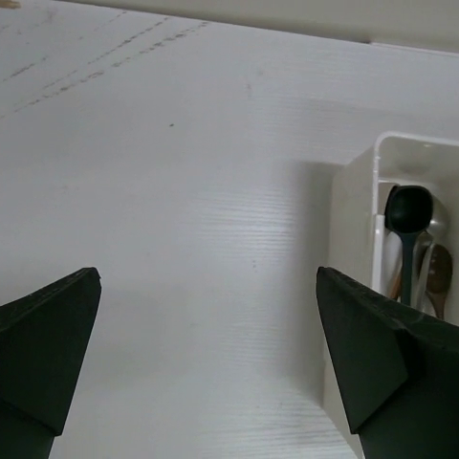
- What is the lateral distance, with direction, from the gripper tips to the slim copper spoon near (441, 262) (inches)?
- 8.9 inches right.
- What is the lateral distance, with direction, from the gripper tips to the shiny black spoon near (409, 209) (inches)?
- 7.1 inches right.
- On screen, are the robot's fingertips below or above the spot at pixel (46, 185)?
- Below.
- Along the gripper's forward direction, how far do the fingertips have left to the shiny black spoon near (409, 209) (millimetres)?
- 151 millimetres.
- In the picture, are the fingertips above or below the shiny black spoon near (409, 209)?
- Below.
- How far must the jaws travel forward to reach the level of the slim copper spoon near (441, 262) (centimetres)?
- 12.7 centimetres.
